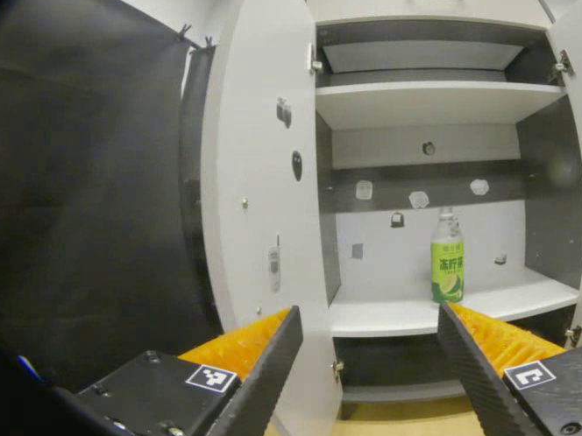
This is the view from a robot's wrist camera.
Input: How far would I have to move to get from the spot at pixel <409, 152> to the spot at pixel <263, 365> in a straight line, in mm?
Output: 608 millimetres.
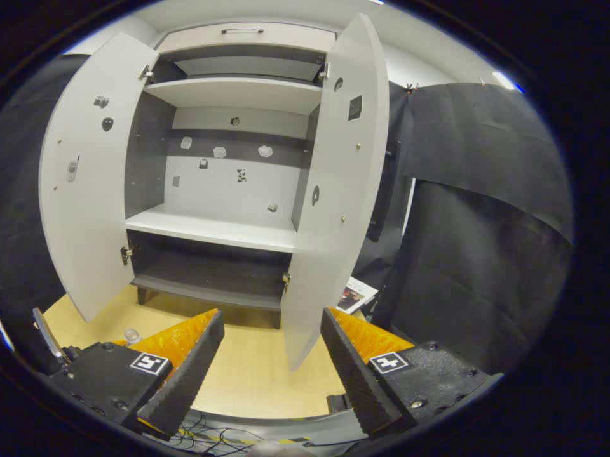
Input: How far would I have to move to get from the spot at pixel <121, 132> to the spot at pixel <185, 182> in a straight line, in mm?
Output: 347 millimetres.
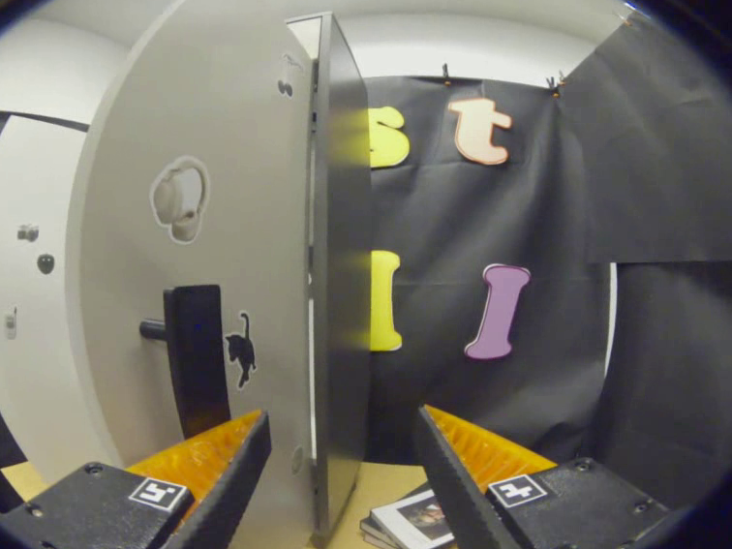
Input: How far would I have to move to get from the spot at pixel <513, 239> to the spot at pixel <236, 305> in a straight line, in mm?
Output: 752 millimetres.
